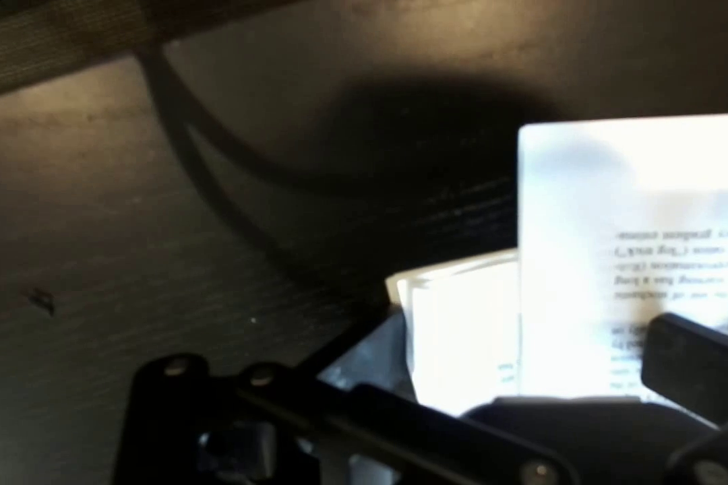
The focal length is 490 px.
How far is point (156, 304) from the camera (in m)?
0.141
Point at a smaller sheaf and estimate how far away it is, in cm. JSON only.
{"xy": [457, 324], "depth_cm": 14.1}
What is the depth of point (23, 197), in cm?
13.4
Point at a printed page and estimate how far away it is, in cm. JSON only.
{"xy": [686, 235], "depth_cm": 13.4}
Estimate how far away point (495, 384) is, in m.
0.148
